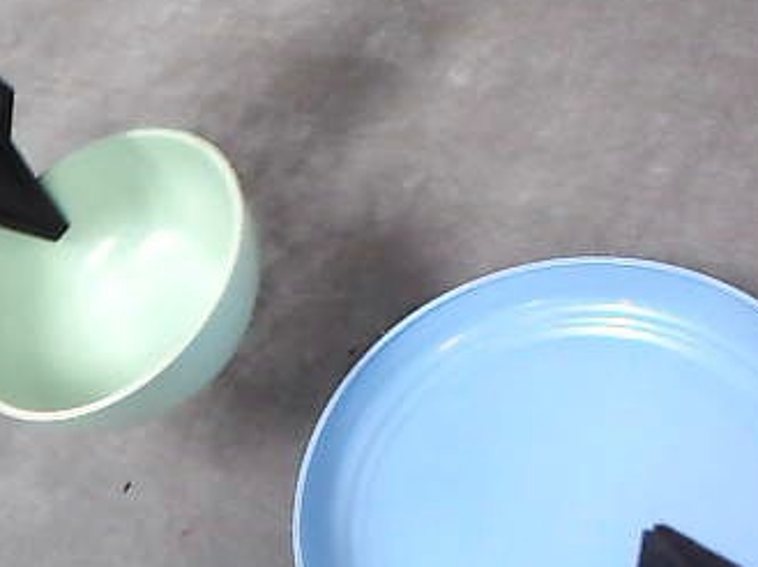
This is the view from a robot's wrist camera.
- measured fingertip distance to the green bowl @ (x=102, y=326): 0.344 meters
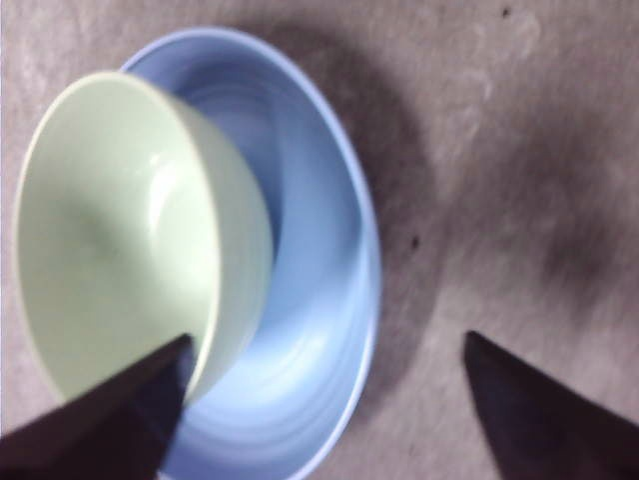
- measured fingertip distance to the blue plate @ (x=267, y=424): 0.098 meters
